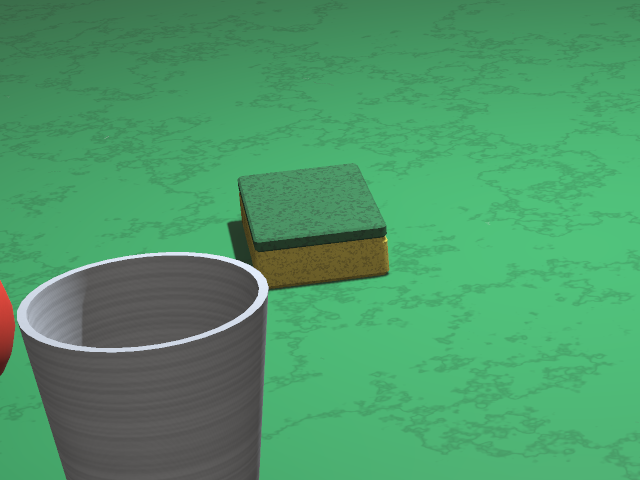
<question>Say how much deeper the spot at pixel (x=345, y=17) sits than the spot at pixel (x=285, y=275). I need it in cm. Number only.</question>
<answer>45.6</answer>
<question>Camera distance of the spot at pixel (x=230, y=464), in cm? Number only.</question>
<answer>55.2</answer>
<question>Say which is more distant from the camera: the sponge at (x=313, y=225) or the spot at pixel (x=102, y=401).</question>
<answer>sponge at (x=313, y=225)</answer>
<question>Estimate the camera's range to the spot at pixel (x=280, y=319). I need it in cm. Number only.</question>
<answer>75.3</answer>
